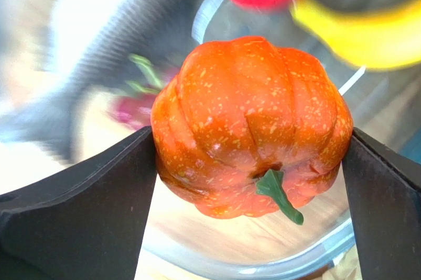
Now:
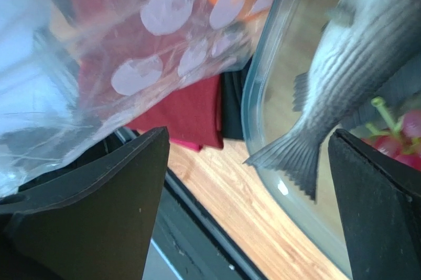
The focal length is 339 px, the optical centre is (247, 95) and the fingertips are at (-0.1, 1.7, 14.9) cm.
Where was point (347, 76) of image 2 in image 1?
[104, 32]
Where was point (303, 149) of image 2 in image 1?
[61, 116]
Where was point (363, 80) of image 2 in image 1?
[123, 36]
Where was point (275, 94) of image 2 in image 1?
[18, 44]
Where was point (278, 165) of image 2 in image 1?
[31, 136]
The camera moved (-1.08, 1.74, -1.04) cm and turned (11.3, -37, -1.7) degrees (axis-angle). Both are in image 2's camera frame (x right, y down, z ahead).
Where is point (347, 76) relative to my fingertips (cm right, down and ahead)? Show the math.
Same point in image 1: (104, 32)
Lens distortion: small
Corrected for the turn = (104, 32) rotated by (-11.3, 37, 1.7) degrees = (334, 103)
Parallax in y = 103 - 76 = 27 px
Pixels from centre = 103 - 95 = 8 px
Depth = (focal length * move down - pixels from centre * move ahead) / parallax = (339 * 1.74 - 8 * (-1.04)) / 27 = (589.86 - (-8.32)) / 27 = 598.18 / 27 = 22.2 cm
Right of the camera = (x - centre x) * depth / focal length = (347 - 247) * 22.2 / 339 = 6.5 cm
Down from the camera = (y - centre y) * depth / focal length = (76 - 95) * 22.2 / 339 = -1.2 cm
From the fingertips = (right, down, depth) - fingertips = (6.5, -1.2, 22.2) - (-0.1, 1.7, 14.9) = (6.6, -2.9, 7.3) cm
Between the fingers? no
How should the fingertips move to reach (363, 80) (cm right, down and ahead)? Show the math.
Same point in image 1: (123, 36)
Lens distortion: small
Corrected for the turn = (123, 36) rotated by (-11.3, 37, 1.7) degrees = (352, 106)
Parallax in y = 106 - 80 = 26 px
Pixels from centre = 106 - 95 = 11 px
Depth = (focal length * move down - pixels from centre * move ahead) / parallax = (339 * 1.74 - 11 * (-1.04)) / 26 = (589.86 - (-11.44)) / 26 = 601.3 / 26 = 23.1 cm
Right of the camera = (x - centre x) * depth / focal length = (363 - 247) * 23.1 / 339 = 7.9 cm
Down from the camera = (y - centre y) * depth / focal length = (80 - 95) * 23.1 / 339 = -1.0 cm
From the fingertips = (right, down, depth) - fingertips = (7.9, -1.0, 23.1) - (-0.1, 1.7, 14.9) = (8.0, -2.7, 8.2) cm
Between the fingers? no
